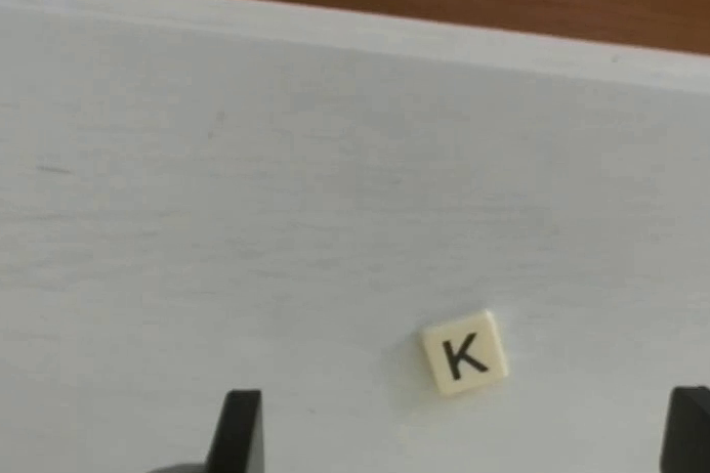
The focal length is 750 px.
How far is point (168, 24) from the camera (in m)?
0.169
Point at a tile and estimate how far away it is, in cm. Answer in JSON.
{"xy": [461, 343], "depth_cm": 19.0}
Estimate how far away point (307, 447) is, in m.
0.205
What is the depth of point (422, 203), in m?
0.181
